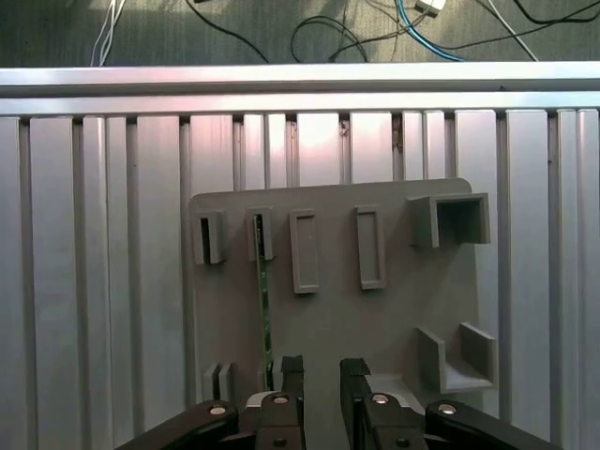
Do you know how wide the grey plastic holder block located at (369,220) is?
around 1.8 centimetres
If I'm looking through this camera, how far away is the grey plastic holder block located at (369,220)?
around 26.1 centimetres
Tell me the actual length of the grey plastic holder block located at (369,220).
around 5.7 centimetres
